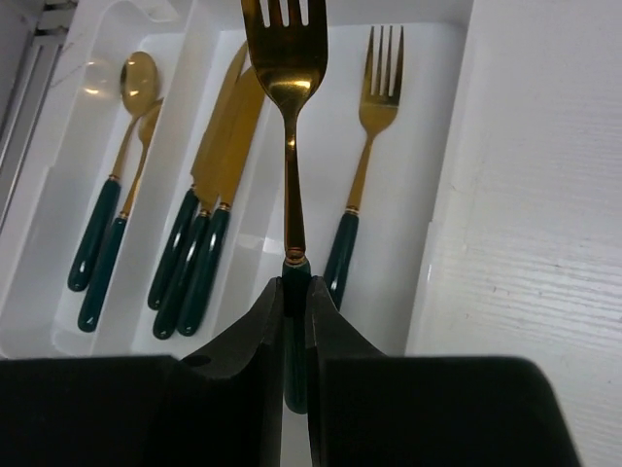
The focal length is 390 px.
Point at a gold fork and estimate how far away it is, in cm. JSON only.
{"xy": [379, 102], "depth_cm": 22.7}
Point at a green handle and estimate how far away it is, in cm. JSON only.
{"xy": [85, 260], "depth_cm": 26.9}
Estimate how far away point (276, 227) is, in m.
0.24
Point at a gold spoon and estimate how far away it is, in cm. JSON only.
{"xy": [139, 73], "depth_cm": 28.8}
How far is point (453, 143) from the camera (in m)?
0.21
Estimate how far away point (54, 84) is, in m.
0.35
